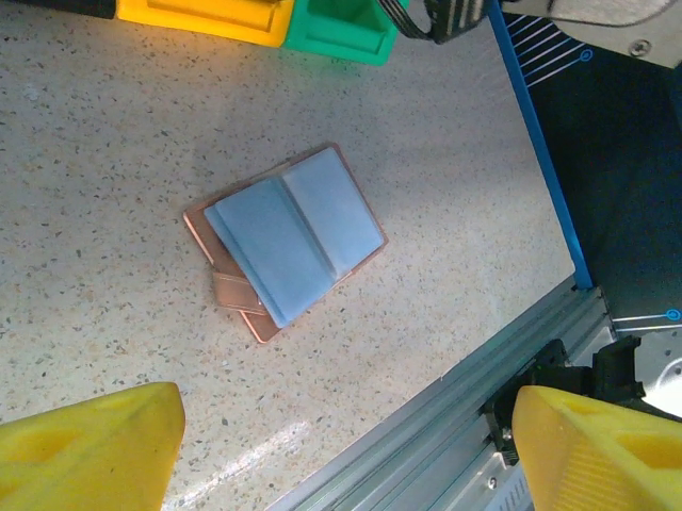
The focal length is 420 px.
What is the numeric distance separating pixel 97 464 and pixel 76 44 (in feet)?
0.916

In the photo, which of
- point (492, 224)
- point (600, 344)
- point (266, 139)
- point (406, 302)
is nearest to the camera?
point (266, 139)

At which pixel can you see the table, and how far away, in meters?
(96,213), 0.240 meters

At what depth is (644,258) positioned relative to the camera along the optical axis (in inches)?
25.73

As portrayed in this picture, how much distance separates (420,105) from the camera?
47.8 centimetres

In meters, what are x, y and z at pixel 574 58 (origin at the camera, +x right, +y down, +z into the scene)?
(0.375, -0.316, 0.658)

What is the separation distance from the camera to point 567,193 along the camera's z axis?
27.97 inches

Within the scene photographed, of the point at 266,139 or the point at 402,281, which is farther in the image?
the point at 402,281

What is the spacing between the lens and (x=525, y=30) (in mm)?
700

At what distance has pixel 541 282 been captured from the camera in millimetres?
575

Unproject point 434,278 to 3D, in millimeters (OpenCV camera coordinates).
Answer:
(95, 24, 424)

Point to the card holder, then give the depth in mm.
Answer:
(288, 240), 306 mm

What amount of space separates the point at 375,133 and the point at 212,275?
229 mm

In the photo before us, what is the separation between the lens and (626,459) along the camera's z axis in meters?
0.061

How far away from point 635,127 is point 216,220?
65.6cm

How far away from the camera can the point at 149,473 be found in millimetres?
80

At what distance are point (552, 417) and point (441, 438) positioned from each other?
34.1cm

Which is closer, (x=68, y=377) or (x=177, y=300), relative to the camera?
(x=68, y=377)

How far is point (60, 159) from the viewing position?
23.4 cm
